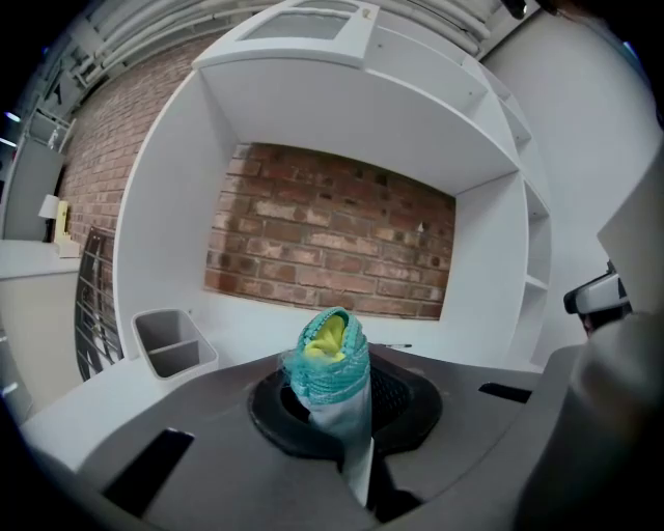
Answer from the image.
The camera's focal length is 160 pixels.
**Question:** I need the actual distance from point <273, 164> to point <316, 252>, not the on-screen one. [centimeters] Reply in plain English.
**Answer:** The distance separating point <273, 164> and point <316, 252> is roughly 30.9 centimeters.

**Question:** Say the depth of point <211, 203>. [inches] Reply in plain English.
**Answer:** The camera is separated from point <211, 203> by 12.3 inches.

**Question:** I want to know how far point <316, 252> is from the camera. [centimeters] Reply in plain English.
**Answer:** The z-distance from the camera to point <316, 252> is 45.3 centimeters.

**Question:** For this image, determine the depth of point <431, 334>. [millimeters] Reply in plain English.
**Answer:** The camera is separated from point <431, 334> by 428 millimeters.

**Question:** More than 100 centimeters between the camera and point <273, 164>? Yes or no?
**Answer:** no

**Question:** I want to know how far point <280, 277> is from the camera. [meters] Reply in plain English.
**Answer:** In camera coordinates, point <280, 277> has a depth of 0.440 meters.

